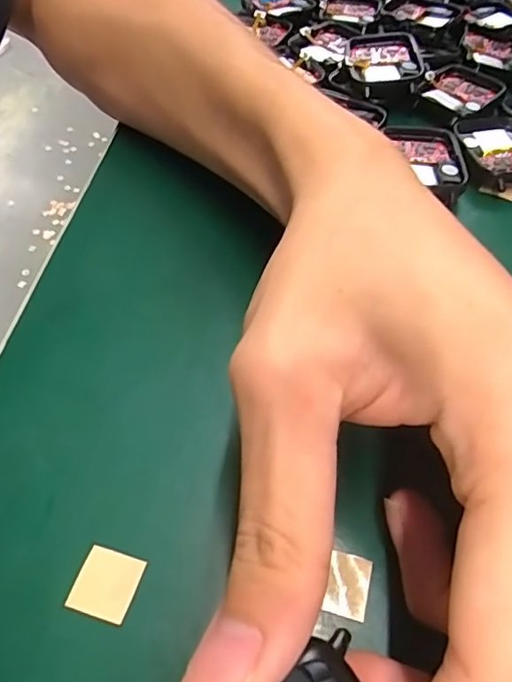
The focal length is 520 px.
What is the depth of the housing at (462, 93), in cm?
27.3
